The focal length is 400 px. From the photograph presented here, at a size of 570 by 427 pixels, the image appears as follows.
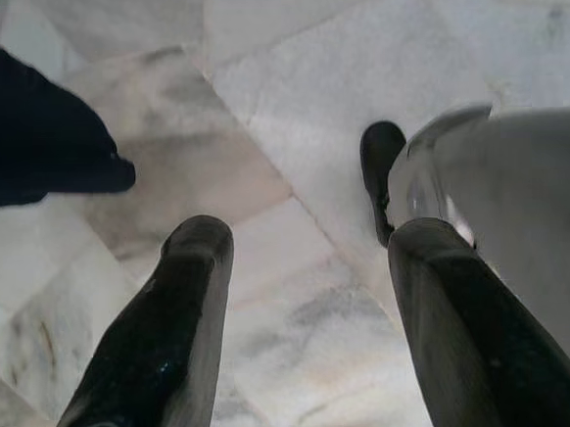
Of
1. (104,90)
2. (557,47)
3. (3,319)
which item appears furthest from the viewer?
(3,319)

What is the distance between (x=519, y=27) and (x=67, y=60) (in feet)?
2.22

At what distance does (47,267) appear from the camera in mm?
687

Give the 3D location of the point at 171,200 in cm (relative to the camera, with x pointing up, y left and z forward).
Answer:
(2.1, 18.1, 63.8)

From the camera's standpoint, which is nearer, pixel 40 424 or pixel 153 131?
pixel 153 131

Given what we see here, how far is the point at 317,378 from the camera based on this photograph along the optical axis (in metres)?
0.65

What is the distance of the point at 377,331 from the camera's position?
2.036ft

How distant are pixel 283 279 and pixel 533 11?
1.716 feet

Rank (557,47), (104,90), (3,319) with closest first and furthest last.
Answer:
(557,47) < (104,90) < (3,319)

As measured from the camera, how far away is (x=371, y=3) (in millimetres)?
568

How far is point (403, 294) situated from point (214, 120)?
0.56 meters

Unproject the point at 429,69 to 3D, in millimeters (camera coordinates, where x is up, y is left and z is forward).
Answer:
(207, -207, 570)

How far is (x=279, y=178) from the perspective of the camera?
612mm

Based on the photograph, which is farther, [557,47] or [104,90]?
[104,90]

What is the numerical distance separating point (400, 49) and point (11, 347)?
2.735 feet

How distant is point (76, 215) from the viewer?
665 mm

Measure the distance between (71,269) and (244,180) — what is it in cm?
34.4

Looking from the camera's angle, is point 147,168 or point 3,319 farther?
point 3,319

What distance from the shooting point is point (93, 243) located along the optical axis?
2.192 feet

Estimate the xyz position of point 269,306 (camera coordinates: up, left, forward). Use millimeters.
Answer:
(-148, 24, 638)

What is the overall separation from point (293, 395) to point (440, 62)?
0.56m

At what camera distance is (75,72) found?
632mm

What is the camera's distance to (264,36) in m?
0.59
